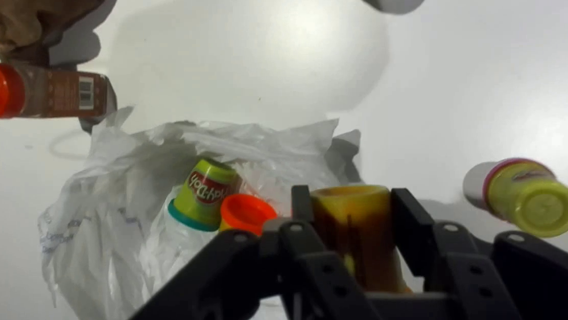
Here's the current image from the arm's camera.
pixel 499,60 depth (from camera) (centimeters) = 28.2
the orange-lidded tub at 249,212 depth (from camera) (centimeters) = 32.9
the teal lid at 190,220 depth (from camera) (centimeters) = 32.3
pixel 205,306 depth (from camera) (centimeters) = 9.2
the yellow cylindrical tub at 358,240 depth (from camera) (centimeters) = 14.7
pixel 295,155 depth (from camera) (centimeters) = 25.7
